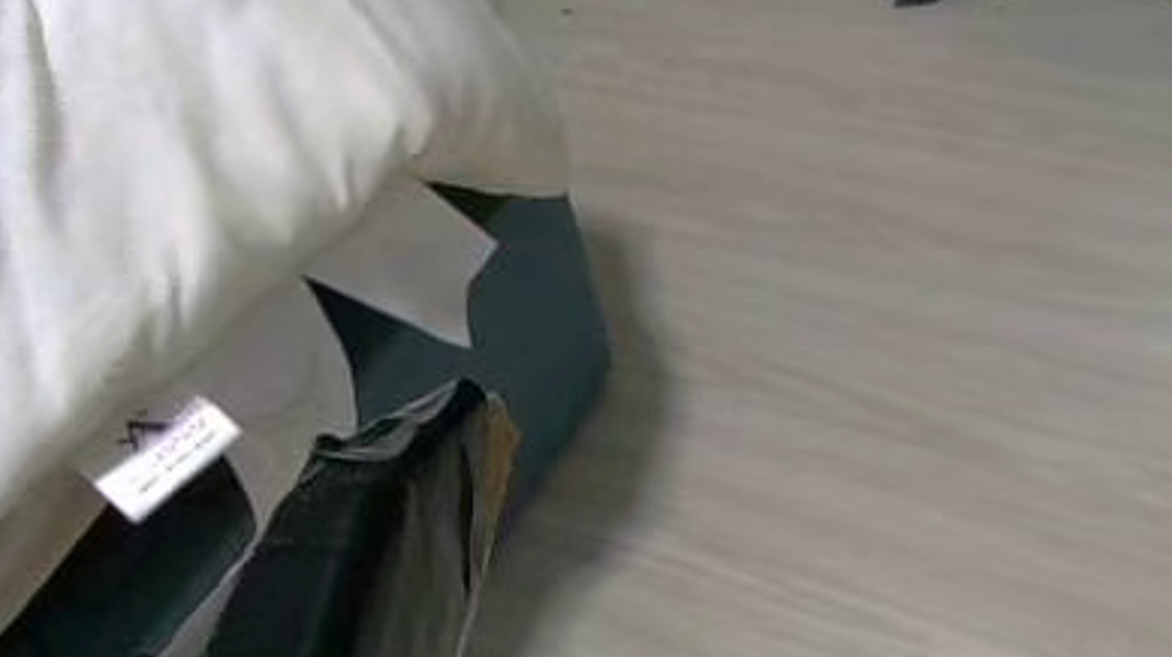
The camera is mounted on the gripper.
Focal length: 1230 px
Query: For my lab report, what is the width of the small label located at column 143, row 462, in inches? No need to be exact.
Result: about 1 inch
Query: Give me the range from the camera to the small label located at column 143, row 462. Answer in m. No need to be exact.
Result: about 0.35 meters
